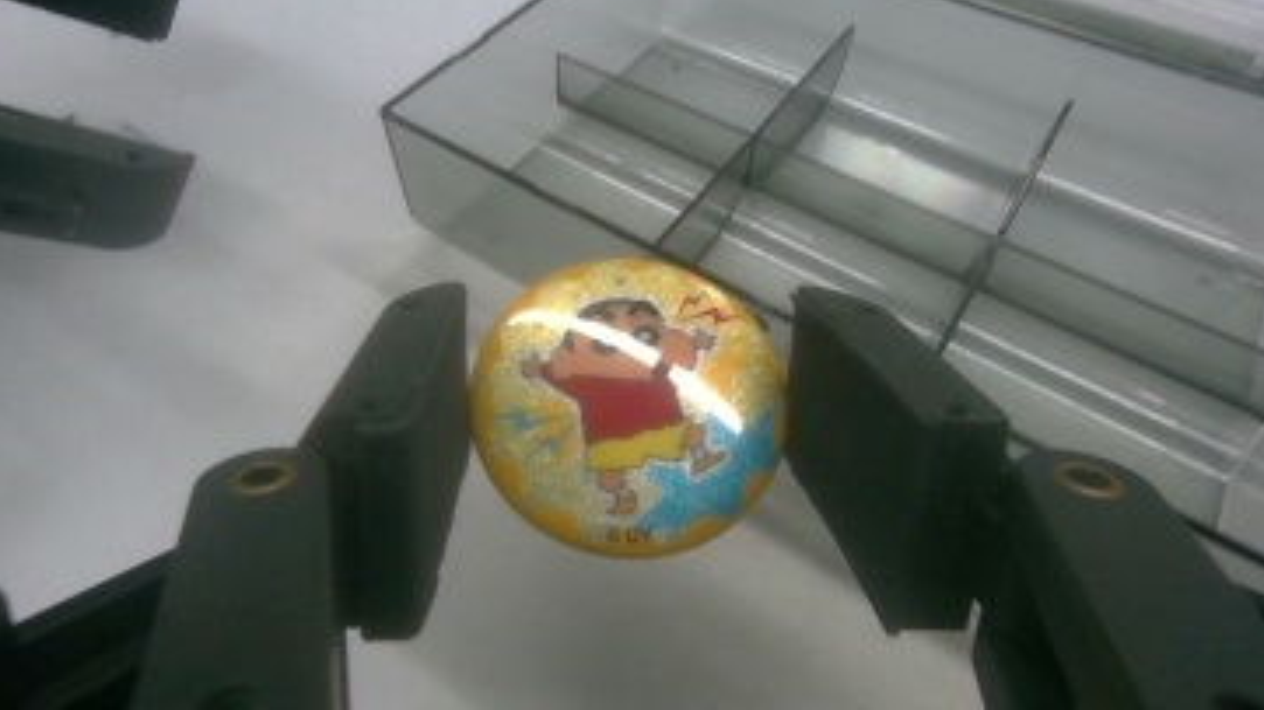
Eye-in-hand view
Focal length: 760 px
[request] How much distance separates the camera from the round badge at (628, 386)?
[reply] Around 8.7 cm.
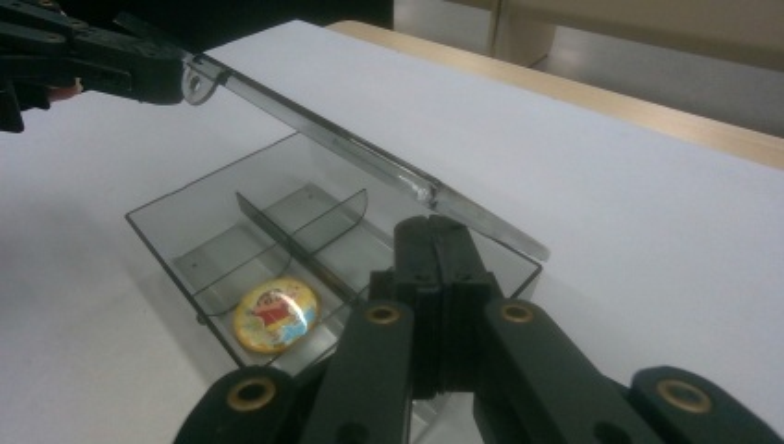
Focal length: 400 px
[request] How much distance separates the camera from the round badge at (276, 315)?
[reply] Around 21.1 cm.
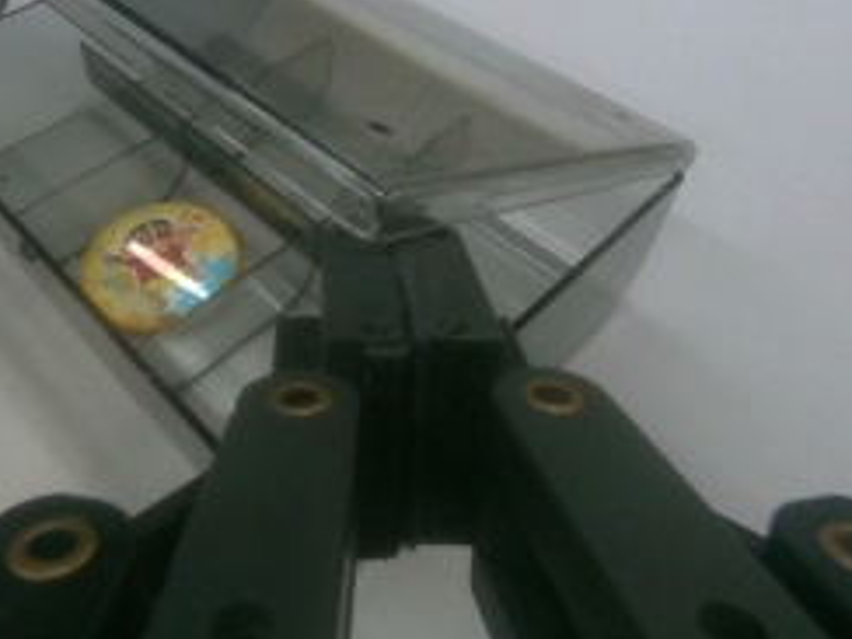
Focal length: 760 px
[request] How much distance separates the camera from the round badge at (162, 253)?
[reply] Around 21.3 cm.
